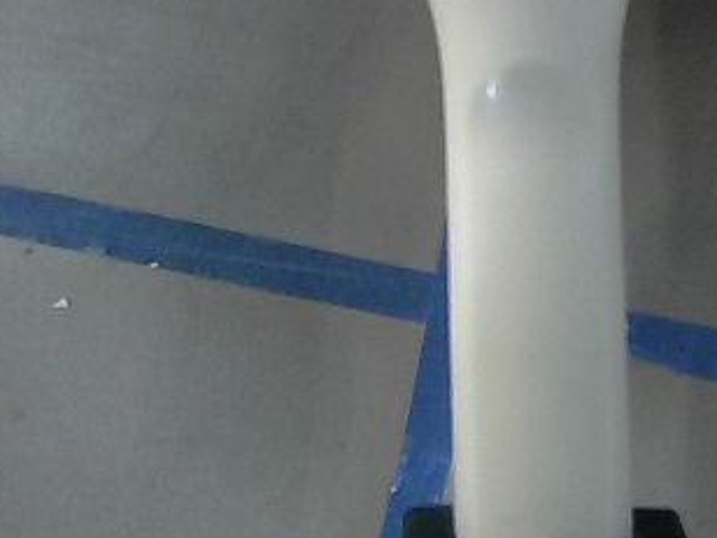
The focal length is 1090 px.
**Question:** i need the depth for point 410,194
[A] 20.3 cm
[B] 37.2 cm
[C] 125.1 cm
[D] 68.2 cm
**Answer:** A

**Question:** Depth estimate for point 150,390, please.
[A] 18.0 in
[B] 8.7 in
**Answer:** B

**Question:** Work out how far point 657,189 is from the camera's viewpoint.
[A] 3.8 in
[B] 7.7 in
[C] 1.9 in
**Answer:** B

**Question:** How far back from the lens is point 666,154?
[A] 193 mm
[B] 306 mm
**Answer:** A

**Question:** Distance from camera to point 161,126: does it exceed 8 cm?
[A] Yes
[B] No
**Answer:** A

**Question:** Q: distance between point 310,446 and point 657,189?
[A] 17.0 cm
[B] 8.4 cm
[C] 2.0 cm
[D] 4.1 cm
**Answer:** B

